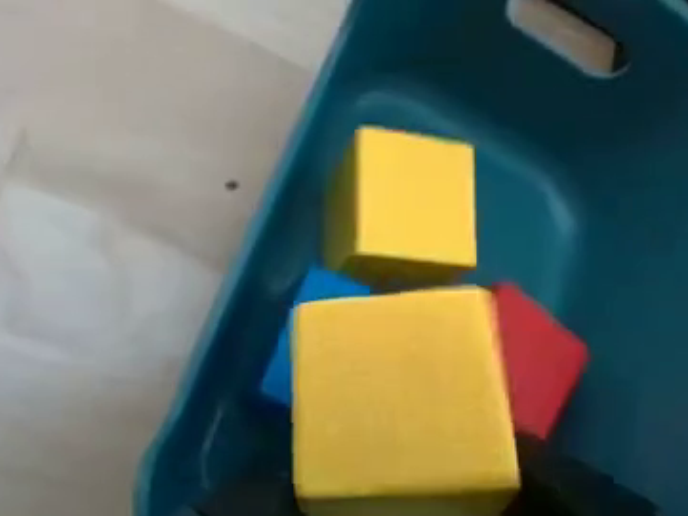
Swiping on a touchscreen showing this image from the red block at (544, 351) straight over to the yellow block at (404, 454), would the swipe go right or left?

left

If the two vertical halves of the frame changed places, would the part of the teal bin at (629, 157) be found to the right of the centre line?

no

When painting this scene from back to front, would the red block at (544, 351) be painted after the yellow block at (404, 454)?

no

